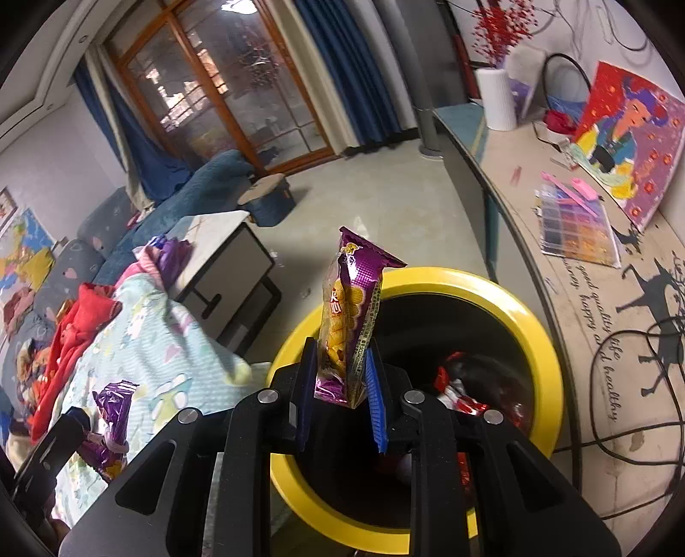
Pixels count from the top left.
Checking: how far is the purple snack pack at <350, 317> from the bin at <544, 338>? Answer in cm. Around 17.8cm, point to point.
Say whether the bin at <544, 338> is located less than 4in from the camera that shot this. No.
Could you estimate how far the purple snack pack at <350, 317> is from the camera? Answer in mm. Roughly 110mm.
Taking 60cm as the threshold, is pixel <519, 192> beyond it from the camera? No.
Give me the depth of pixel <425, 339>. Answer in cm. I'd estimate 31.3cm.
